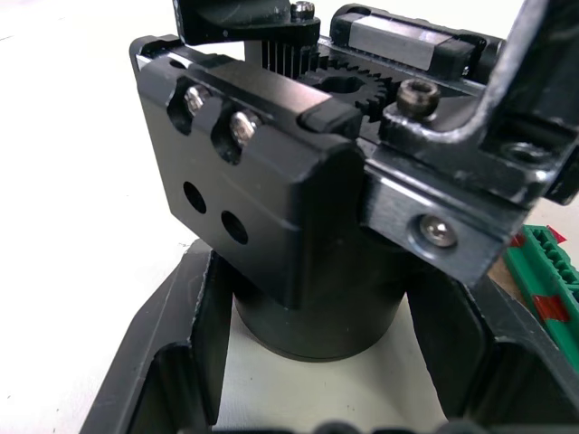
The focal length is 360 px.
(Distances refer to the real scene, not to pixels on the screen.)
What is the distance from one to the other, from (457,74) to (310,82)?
0.026 m

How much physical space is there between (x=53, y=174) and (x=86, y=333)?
0.072 m

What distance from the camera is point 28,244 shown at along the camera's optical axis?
11.0 cm

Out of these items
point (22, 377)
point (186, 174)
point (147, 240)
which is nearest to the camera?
point (186, 174)

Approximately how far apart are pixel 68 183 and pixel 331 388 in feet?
0.377

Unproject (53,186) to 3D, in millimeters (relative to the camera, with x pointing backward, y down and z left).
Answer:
(-129, -10, 86)

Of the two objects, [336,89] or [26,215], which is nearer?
[336,89]

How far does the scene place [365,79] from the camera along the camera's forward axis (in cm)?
6.5

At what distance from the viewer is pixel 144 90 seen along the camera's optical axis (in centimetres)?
6.1

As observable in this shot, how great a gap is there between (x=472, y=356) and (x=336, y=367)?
0.121 ft

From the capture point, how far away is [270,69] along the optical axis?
71 mm

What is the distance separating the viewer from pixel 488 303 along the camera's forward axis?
0.206 feet

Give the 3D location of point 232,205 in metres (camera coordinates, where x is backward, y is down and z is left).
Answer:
(-0.055, -0.002, 0.009)

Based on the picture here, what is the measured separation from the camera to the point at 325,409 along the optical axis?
83 mm

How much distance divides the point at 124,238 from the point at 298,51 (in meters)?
0.080

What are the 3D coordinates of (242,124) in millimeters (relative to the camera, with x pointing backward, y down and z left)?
(-52, -13, 7)

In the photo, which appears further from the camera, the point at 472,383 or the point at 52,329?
the point at 52,329

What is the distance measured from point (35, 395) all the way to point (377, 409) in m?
0.078

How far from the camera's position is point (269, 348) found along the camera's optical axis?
8.8 cm

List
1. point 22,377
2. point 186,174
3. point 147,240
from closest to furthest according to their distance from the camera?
1. point 186,174
2. point 22,377
3. point 147,240

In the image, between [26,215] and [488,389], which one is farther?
[26,215]

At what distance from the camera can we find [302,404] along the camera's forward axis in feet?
0.274

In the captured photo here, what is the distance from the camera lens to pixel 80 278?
0.102 meters
